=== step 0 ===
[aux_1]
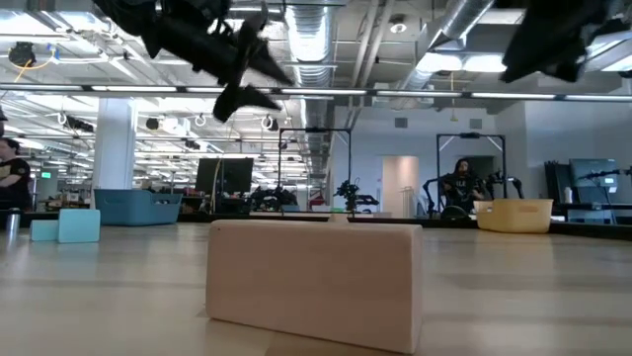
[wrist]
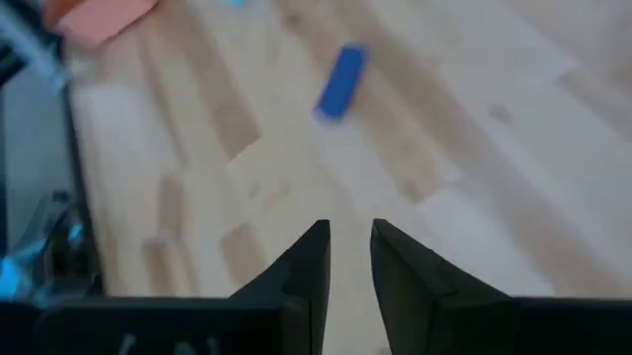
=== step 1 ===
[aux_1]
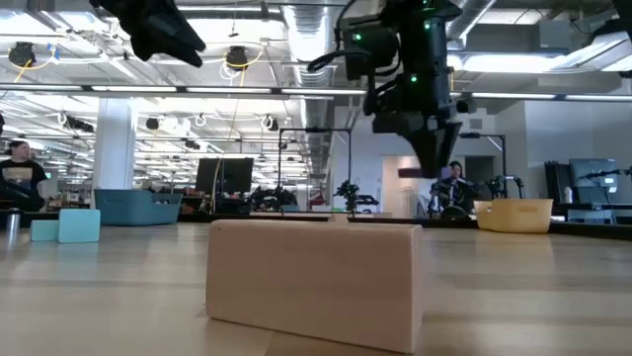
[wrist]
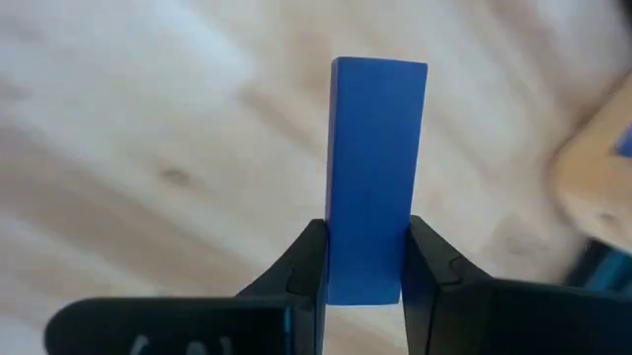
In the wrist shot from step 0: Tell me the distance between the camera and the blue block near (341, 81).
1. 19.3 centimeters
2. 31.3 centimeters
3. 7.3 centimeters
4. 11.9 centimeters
2

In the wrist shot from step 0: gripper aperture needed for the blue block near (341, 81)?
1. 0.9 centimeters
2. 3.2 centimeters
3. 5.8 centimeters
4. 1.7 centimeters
2

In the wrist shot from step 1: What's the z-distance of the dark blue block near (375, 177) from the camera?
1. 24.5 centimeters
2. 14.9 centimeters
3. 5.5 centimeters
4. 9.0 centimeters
4

